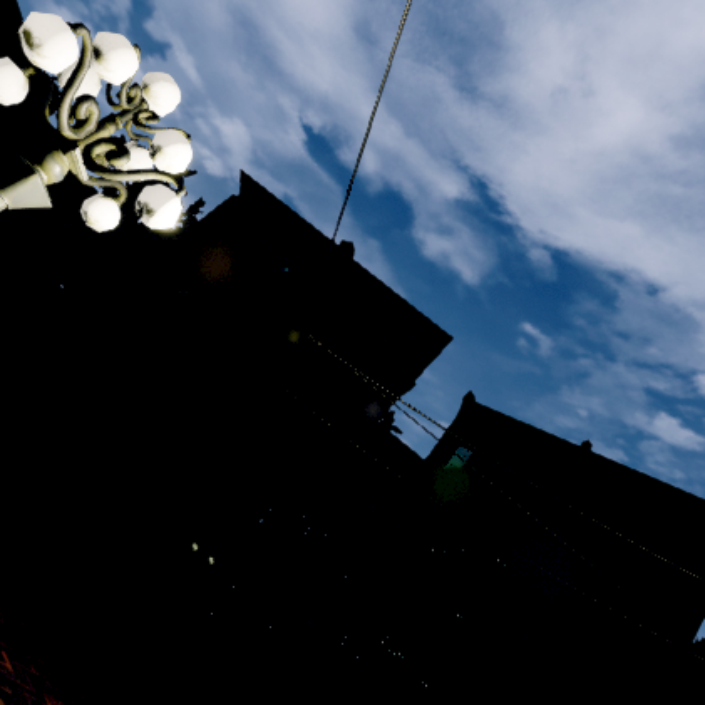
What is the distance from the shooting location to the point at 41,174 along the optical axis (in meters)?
2.91

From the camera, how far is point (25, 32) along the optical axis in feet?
7.96

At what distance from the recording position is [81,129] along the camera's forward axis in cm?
301

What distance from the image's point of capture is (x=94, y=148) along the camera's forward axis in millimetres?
3076

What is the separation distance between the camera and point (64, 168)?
2994mm

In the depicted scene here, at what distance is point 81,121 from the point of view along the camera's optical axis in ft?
9.94

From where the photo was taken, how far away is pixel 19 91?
314 centimetres

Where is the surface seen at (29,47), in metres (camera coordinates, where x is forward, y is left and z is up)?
(2.45, 1.50, 1.41)

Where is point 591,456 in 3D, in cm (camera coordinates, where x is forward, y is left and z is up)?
(2075, -902, -397)

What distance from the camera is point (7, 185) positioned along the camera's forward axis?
278 centimetres

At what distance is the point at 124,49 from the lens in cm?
284

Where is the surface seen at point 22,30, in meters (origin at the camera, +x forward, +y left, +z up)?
(2.43, 1.52, 1.47)
